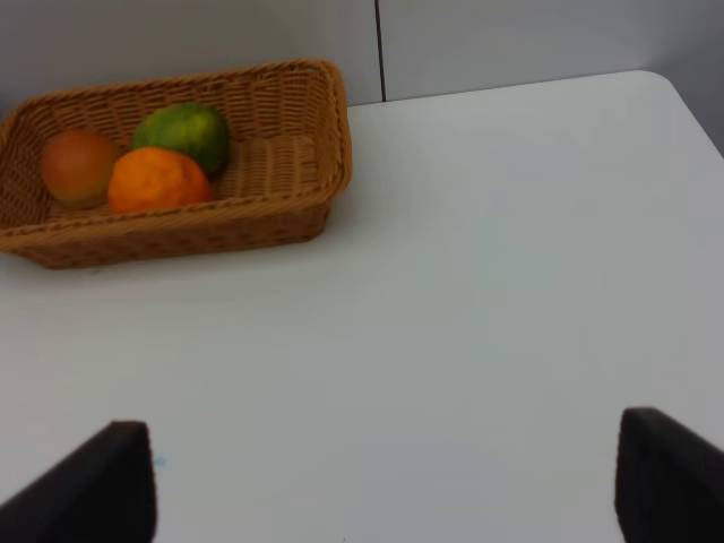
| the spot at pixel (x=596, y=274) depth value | 19.6 in |
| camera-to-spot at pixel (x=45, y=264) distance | 21.4 in |
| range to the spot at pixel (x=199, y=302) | 20.5 in |
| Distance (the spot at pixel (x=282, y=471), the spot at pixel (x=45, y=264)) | 10.6 in |
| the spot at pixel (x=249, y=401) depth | 17.9 in |
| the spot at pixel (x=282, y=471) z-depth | 16.4 in |
